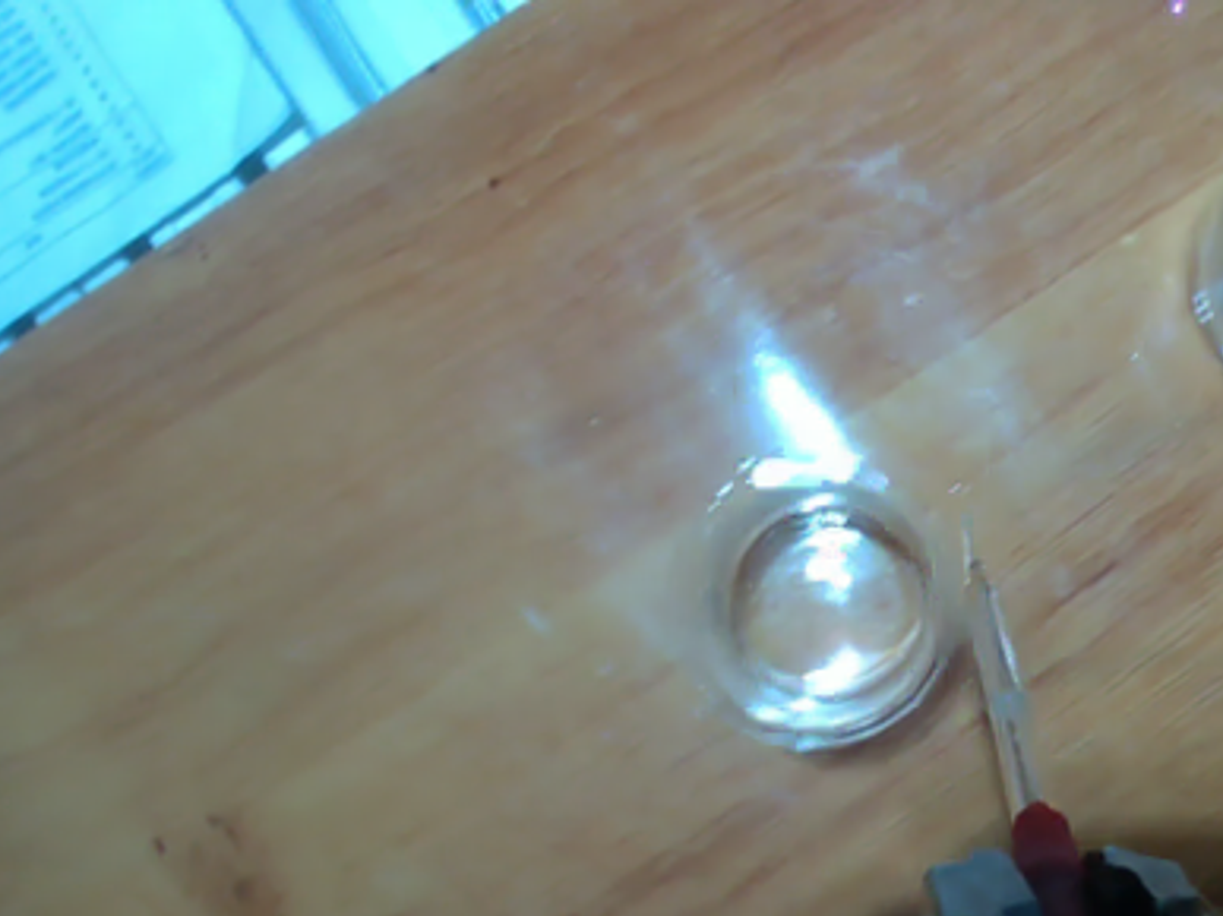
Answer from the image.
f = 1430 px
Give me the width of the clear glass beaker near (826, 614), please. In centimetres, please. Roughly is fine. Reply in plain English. Measured across, the clear glass beaker near (826, 614) comes to 9 centimetres.
